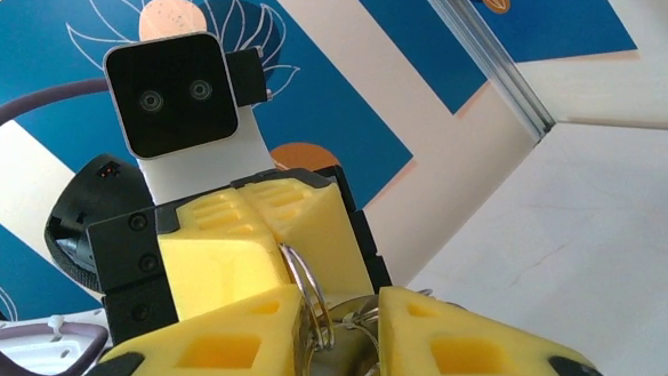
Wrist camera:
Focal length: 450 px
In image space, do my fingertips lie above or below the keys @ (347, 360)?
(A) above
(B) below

A

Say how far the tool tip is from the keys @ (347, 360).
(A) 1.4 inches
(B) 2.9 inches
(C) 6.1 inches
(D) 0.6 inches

D

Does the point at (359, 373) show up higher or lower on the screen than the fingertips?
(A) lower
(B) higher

A

